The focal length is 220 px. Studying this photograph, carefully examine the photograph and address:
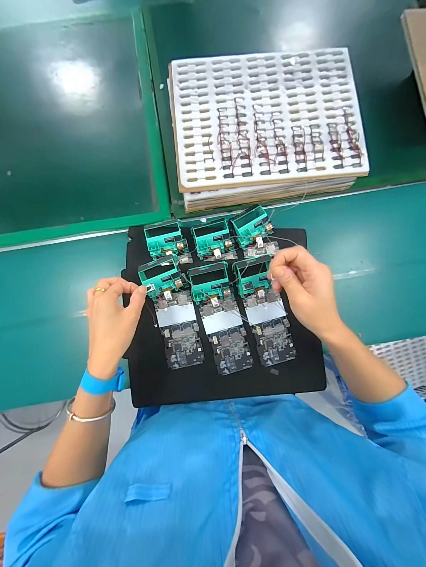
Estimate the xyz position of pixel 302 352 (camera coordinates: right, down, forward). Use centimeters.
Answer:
(16.1, 12.4, 39.2)

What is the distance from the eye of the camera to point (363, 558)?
0.574 feet

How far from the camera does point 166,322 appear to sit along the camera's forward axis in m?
0.389

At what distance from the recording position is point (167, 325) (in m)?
0.389

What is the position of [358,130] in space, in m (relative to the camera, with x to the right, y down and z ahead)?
(0.244, -0.258, 0.369)

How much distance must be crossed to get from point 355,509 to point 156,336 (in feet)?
1.054

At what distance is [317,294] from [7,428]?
4.745 ft

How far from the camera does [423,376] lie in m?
0.735

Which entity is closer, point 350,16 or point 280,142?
point 280,142

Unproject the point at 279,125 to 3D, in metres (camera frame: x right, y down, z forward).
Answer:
(0.114, -0.270, 0.375)

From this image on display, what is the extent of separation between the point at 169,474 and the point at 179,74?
593 mm

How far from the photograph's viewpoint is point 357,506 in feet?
0.703

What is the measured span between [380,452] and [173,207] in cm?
47.1

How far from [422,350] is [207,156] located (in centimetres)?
90.7

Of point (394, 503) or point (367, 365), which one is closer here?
point (394, 503)

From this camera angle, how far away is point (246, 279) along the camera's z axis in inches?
14.21

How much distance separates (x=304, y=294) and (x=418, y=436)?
24.0 centimetres

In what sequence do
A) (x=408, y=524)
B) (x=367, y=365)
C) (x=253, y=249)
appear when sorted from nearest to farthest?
(x=408, y=524) < (x=367, y=365) < (x=253, y=249)

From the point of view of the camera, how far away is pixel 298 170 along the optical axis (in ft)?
1.211

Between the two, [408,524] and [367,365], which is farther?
[367,365]

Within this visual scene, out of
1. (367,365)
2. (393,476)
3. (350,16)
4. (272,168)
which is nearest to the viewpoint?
(393,476)

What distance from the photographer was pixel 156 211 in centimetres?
42.8

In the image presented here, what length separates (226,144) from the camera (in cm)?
37.1
